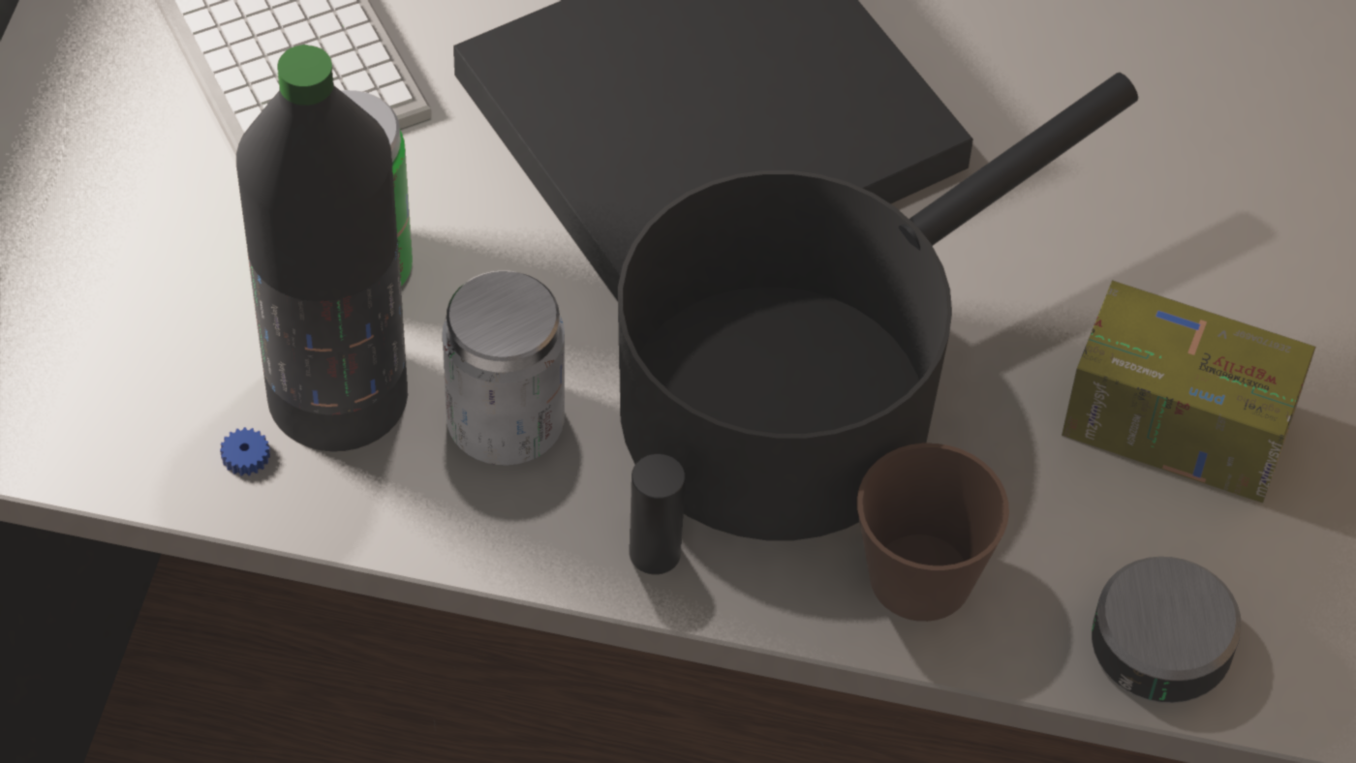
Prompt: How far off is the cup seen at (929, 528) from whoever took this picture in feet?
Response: 6.3 ft.

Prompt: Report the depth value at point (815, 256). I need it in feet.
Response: 6.6 ft.

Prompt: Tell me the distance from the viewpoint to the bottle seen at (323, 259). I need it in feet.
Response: 5.9 ft.

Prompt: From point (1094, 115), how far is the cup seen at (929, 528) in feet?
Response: 0.9 ft.

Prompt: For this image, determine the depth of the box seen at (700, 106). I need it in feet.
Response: 6.9 ft.

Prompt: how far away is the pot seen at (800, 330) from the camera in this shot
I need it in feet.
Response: 6.6 ft.

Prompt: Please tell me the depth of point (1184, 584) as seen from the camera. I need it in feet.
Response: 6.2 ft.

